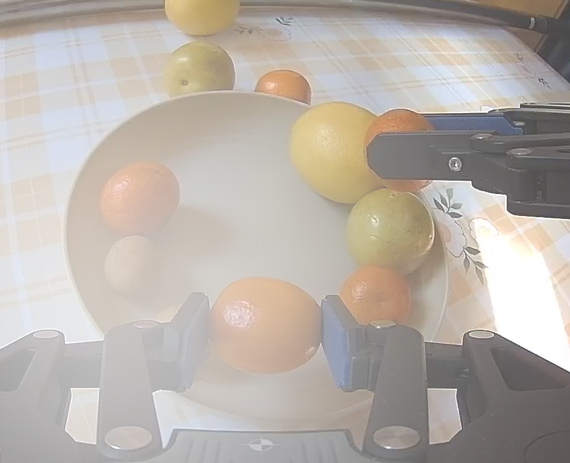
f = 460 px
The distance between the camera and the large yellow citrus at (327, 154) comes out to 9.3 inches.
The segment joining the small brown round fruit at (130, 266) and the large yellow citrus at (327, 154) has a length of 4.5 inches.
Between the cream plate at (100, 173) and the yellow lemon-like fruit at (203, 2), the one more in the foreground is the cream plate.
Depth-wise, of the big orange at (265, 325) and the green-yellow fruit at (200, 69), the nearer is the big orange.
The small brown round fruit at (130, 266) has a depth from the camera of 7.4 inches.
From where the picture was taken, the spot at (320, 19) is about 16.3 inches away.
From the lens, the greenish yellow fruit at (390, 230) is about 8.6 inches away.
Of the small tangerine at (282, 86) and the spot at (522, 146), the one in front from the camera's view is the spot at (522, 146).
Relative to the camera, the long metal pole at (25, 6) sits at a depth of 11.6 inches.
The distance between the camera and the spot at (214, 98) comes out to 10.4 inches.
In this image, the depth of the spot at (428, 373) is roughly 3.8 inches.
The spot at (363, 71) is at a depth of 14.8 inches.
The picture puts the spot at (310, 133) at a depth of 9.5 inches.
